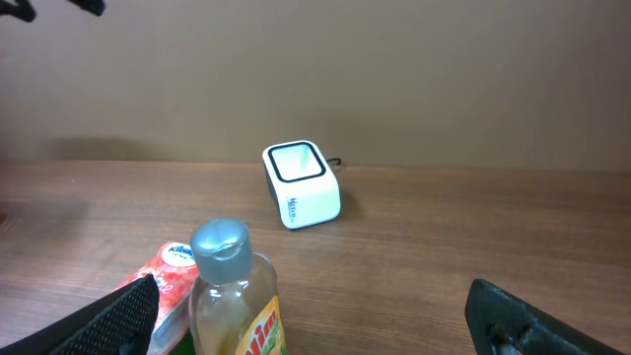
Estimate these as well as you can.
Q1. What forward distance along the gripper's pointing direction separates the fingertips from the bottle? Report lengths in m.
A1. about 0.059 m

Q2. What forward advance puts the fingertips level with the scanner? Report lengths in m.
A2. about 0.329 m

Q3. to reach the scanner do the jaws go right?
A3. no

Q4. Is the bottle leftward or rightward of the gripper?
A4. left

